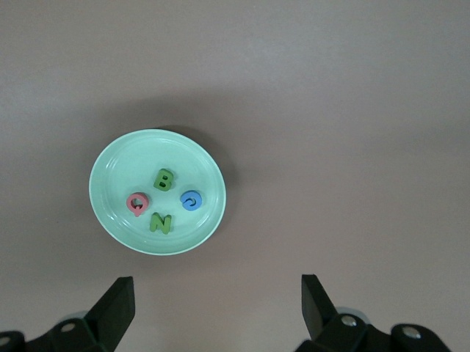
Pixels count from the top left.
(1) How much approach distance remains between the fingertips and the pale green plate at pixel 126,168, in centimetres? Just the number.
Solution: 26.7
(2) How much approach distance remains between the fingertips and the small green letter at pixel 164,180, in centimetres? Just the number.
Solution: 26.4
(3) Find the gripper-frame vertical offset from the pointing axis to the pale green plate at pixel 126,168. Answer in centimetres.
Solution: 4.3 up
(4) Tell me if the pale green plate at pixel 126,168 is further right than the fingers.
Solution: nope
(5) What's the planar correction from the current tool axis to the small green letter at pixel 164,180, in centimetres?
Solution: 9.4 to the left; 2.5 up
